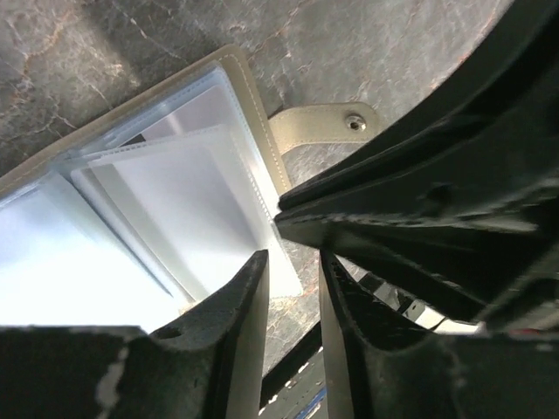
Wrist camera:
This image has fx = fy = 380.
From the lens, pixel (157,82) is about 5.8 inches away.
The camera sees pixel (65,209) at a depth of 5.3 inches.
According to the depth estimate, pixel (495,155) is 2.8 inches from the camera.
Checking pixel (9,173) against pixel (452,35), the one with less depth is pixel (9,173).
